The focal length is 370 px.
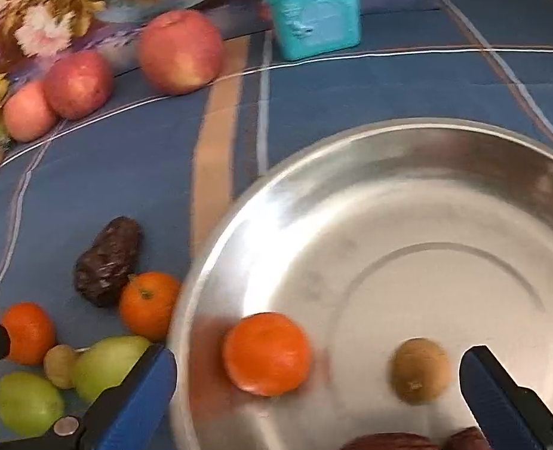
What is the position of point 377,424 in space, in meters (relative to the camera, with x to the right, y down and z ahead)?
(0.041, 0.084, 0.134)

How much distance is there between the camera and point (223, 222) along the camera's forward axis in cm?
17.2

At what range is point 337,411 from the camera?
142 millimetres

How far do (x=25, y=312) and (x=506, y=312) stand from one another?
10.36 inches

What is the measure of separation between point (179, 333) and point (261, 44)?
28.6 centimetres

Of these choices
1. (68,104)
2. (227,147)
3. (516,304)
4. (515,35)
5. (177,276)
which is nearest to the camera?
(516,304)

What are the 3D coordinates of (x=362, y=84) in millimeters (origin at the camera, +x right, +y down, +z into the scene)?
(60, -103, 248)

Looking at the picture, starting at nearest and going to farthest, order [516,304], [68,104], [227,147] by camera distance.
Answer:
[516,304] → [227,147] → [68,104]

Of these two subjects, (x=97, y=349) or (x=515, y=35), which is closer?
(x=97, y=349)

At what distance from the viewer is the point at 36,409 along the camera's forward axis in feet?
0.476

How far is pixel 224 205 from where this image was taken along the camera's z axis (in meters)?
0.212

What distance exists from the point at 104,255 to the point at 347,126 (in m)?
0.164

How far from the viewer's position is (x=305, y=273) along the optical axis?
18.0cm

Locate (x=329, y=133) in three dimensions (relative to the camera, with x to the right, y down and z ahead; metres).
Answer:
(0.032, -0.057, 0.222)

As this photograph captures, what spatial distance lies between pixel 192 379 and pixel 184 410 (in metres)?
0.014

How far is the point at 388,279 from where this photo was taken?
170 mm

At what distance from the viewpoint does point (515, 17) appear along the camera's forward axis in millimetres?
287

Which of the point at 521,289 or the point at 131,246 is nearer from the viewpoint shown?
the point at 521,289

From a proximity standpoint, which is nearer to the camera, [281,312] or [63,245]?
[281,312]

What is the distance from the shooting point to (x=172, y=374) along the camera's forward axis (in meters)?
0.106

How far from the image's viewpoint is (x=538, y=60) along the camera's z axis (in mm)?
239

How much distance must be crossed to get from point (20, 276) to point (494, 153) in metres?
0.334

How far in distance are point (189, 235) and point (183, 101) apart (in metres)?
0.138
